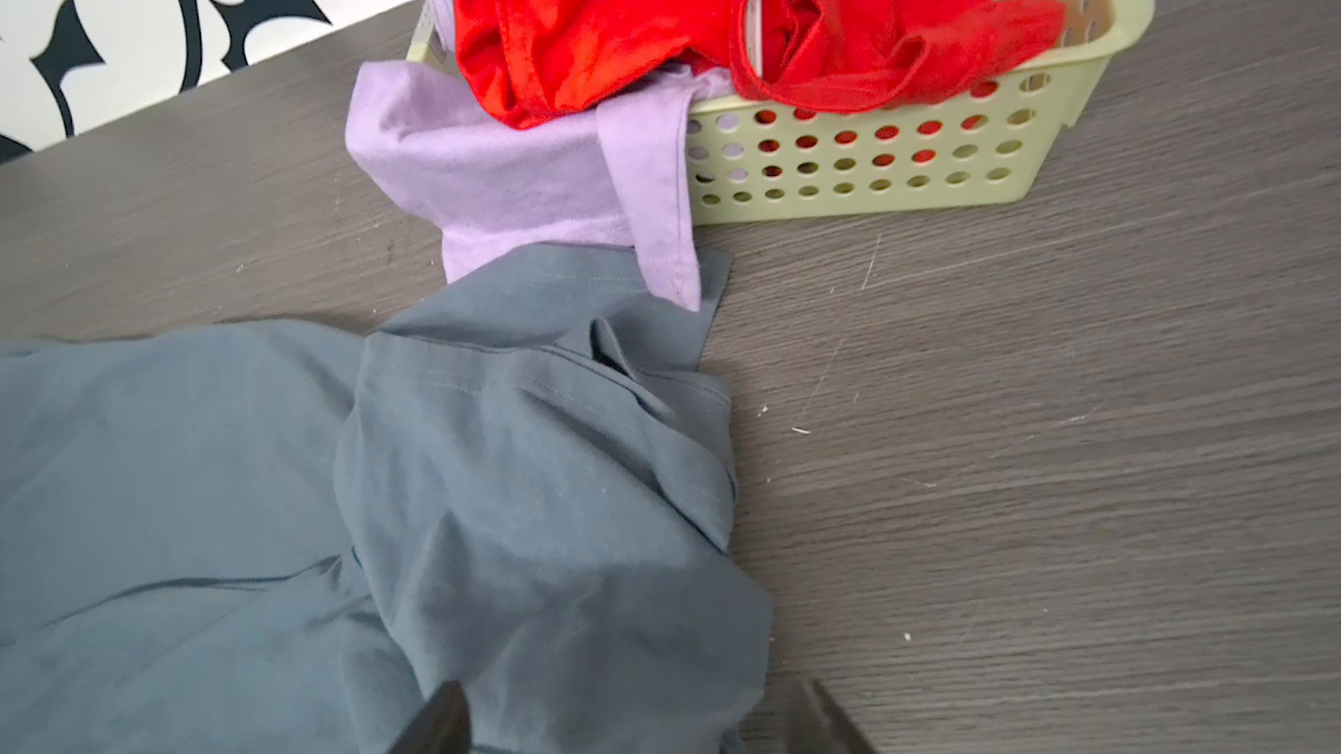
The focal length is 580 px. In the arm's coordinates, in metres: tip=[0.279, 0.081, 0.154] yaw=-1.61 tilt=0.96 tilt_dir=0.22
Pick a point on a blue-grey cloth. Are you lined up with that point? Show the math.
Blue-grey cloth: at (228, 532)
Spot straight below the gripper: (759, 687)
Gap right in the picture: about -0.275 m
Gap up in the picture: about 0.070 m
Picture right, in the arm's axes = (cos(yaw), sin(yaw)) = (cos(-1.61), sin(-1.61)) = (-0.039, -0.999)
Picture up, in the arm's axes = (-sin(yaw), cos(yaw)) = (0.999, -0.039)
Move = gap right * picture right + gap up * picture up = -0.275 * (-0.039, -0.999) + 0.070 * (0.999, -0.039) = (0.081, 0.272) m
Target = tip + move = (0.279, 0.081) + (0.081, 0.272) = (0.360, 0.353) m
Distance to move = sqrt(0.081^2 + 0.272^2) = 0.284 m
Lined up (within 0.02 m)? 0.284 >= 0.02, so no
